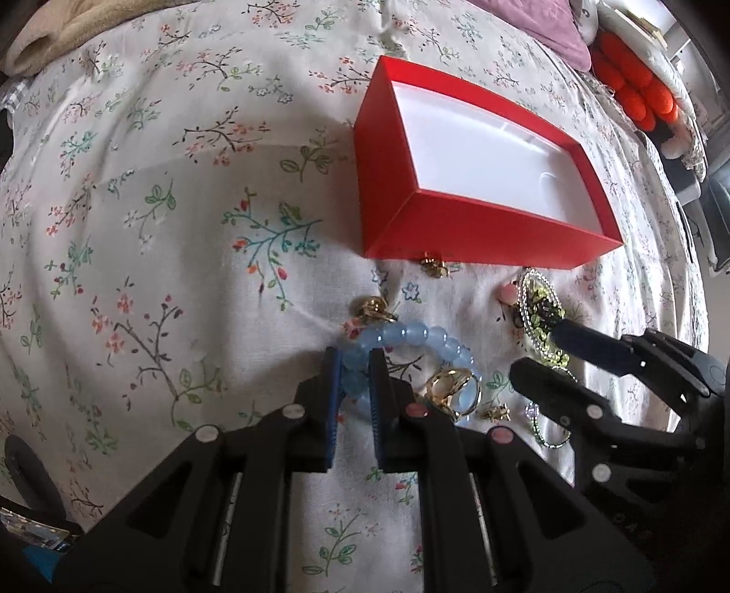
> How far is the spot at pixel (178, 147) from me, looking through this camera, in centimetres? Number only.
12.1
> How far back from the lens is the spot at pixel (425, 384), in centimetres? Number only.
12.7
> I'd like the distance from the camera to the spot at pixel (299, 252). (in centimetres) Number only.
12.4
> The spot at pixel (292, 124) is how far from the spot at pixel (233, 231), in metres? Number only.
0.075
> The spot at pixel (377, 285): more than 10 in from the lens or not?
Nope.
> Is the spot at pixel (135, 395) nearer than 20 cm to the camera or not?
Yep.
